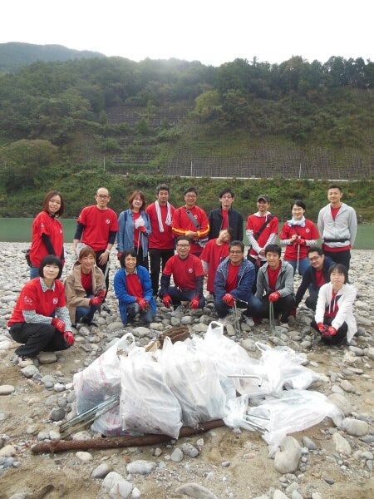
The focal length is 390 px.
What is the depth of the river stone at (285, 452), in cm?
282.8
